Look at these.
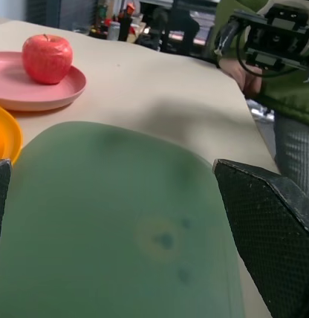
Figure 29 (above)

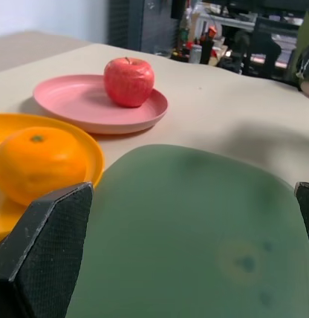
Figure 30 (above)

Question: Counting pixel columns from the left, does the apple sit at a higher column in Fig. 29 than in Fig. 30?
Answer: no

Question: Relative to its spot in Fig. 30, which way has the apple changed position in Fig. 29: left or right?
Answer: left

